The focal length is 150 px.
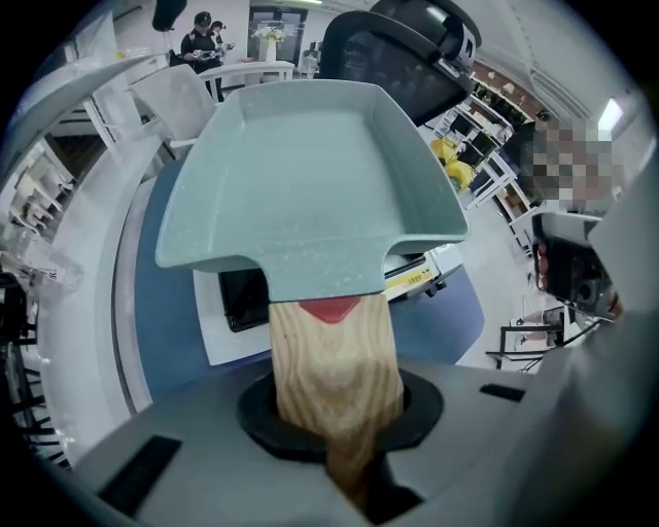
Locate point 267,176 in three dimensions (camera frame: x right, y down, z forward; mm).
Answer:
(-53, -73, 111)

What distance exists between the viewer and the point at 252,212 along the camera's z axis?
0.10 m

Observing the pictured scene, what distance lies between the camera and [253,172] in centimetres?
11.1

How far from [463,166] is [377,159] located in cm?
18.1

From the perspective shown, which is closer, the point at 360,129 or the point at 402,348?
the point at 360,129

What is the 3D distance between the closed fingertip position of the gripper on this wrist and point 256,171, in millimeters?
151

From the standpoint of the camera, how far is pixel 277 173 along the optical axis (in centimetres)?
11.2

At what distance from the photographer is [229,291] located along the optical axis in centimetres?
11.4

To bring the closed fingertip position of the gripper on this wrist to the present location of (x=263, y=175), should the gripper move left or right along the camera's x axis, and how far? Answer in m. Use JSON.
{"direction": "left", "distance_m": 0.065}

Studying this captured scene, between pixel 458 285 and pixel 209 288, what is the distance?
408 mm

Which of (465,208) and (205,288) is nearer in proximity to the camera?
(205,288)

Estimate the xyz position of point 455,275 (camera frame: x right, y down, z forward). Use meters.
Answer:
(0.265, 0.020, 0.281)

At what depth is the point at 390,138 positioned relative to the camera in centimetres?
11.8

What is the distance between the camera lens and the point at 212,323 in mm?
107

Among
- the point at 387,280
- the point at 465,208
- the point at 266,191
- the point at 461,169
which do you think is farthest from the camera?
the point at 465,208

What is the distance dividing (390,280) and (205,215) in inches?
6.98

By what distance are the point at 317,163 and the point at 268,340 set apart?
0.500 feet

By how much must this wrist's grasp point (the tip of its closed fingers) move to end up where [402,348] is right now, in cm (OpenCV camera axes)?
(9.7, 7.1, 9.6)

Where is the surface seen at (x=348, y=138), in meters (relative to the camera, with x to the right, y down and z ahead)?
(0.016, -0.122, 0.123)

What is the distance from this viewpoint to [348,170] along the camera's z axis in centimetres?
11.5

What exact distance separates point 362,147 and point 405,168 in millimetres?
44

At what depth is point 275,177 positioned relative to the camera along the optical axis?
11.1 cm

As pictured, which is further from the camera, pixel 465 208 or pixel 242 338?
pixel 465 208

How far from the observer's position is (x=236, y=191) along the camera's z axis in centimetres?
10.7

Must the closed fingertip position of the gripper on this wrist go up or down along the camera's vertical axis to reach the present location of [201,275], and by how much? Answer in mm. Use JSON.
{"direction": "up", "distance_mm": 45}

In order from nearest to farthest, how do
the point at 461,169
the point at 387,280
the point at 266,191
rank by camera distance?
the point at 266,191 < the point at 387,280 < the point at 461,169
